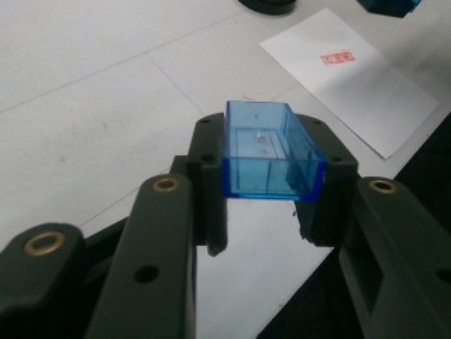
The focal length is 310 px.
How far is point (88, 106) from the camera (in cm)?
20.5
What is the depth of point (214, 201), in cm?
8.7
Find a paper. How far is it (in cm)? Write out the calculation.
Position in the image: (343, 71)
Edges: (293, 27), (413, 132)
Apparent span = sqrt((413 - 293)**2 + (132 - 27)**2) = 159 px
True span ~ 14.7 cm
Depth = focal length * true span / apparent span = 310 * 14.7 / 159 = 28.7 cm
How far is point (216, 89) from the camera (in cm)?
23.8
